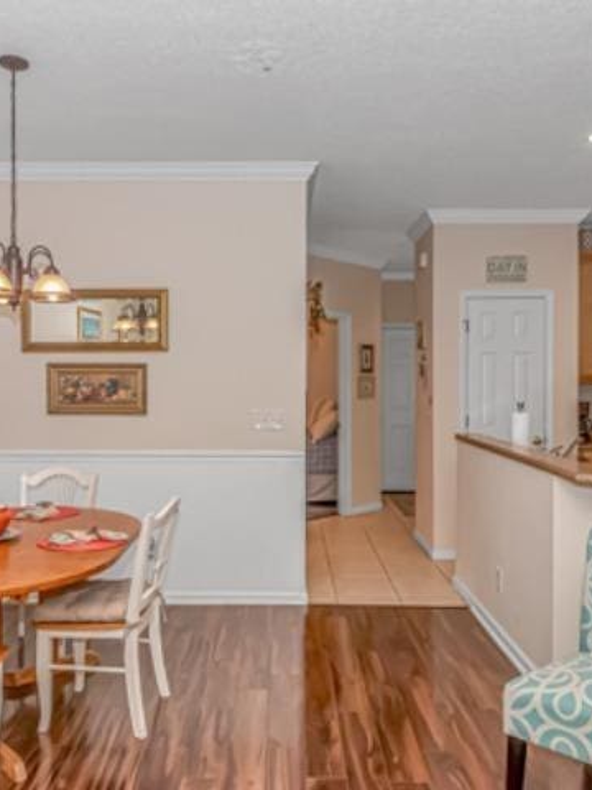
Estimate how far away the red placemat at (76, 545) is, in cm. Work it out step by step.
Opposite edges: (37, 546), (126, 543)
True span ≈ 33.7 cm
Span in the image = √((126 − 37)² + (546 − 543)²) = 89 px
Focal length ≈ 690 px
Distance = focal length × true span / span in the image = 690 × 33.7 / 89 = 261.3 cm
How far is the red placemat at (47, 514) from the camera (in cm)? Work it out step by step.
Opposite edges: (14, 512), (80, 512)
True span ≈ 31.3 cm
Span in the image = 80 − 14 = 66 px
Distance = focal length × true span / span in the image = 690 × 31.3 / 66 = 327.2 cm
